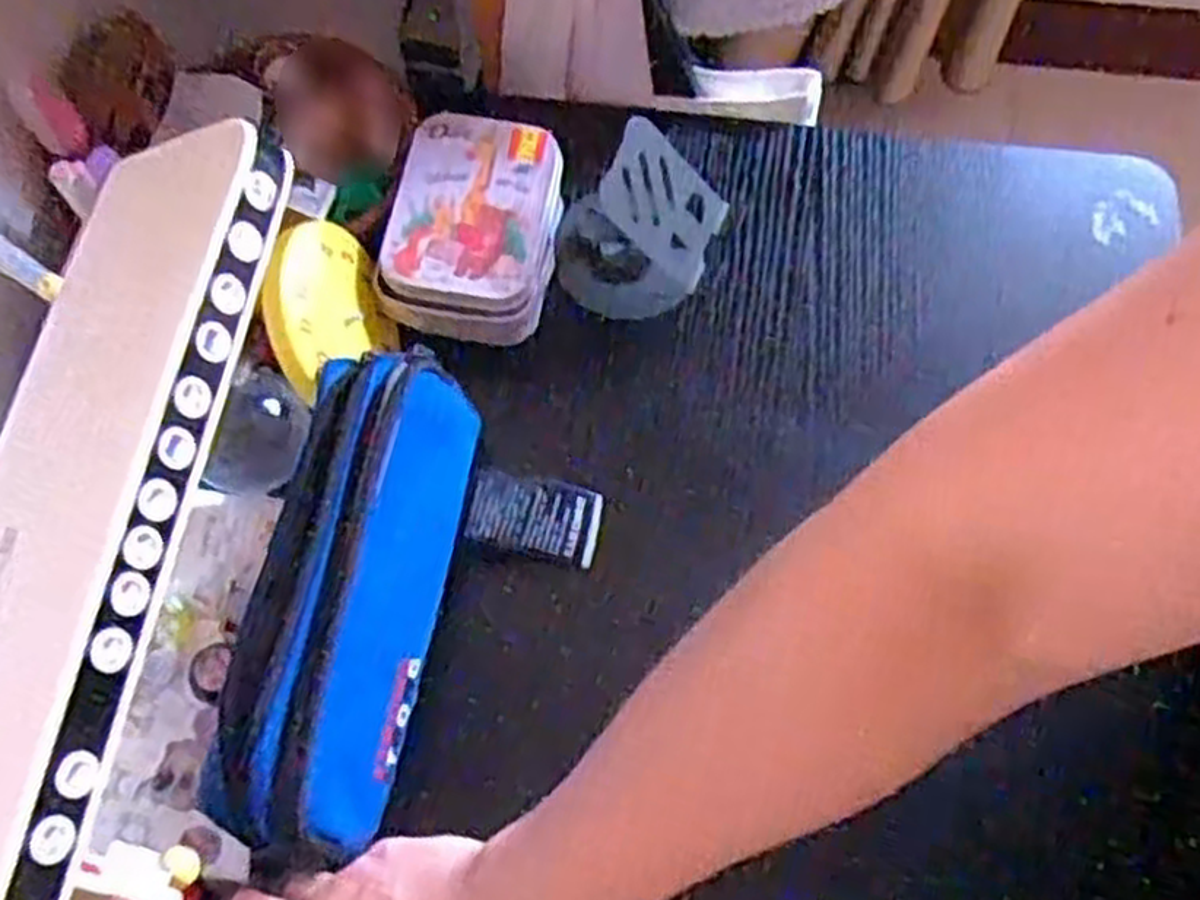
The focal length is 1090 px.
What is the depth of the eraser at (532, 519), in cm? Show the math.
Endpoints: (469, 501), (599, 531)
True size ≈ 6.7 cm
Apparent size = √((599 - 469)² + (531 - 501)²) = 133 px
Depth = focal length · true size / apparent size = 1090 · 6.7 / 133 = 54.9 cm
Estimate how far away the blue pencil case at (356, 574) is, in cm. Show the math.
Endpoints: (412, 349), (275, 850)
True size ≈ 23.6 cm
Apparent size = √((412 - 275)² + (850 - 349)²) = 519 px
Depth = focal length · true size / apparent size = 1090 · 23.6 / 519 = 49.6 cm
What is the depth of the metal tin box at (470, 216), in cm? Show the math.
Endpoints: (494, 118), (451, 338)
True size ≈ 11.9 cm
Apparent size = √((494 - 451)² + (338 - 118)²) = 224 px
Depth = focal length · true size / apparent size = 1090 · 11.9 / 224 = 57.9 cm
